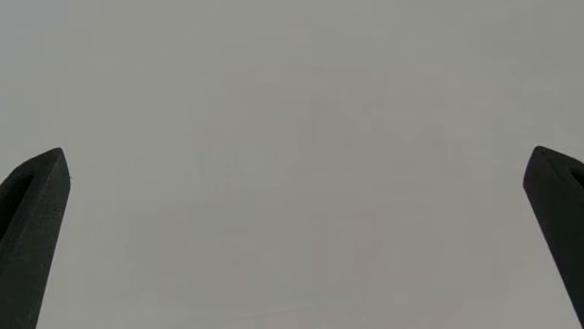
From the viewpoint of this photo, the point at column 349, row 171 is 0.260 m away.
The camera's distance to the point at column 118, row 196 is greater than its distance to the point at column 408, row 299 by 0.036 m.
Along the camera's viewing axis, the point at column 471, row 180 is 0.256 m out.
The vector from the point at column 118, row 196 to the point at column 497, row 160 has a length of 0.160 m.
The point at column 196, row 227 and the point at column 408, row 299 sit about 0.085 m from each other.
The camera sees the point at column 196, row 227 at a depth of 0.238 m.
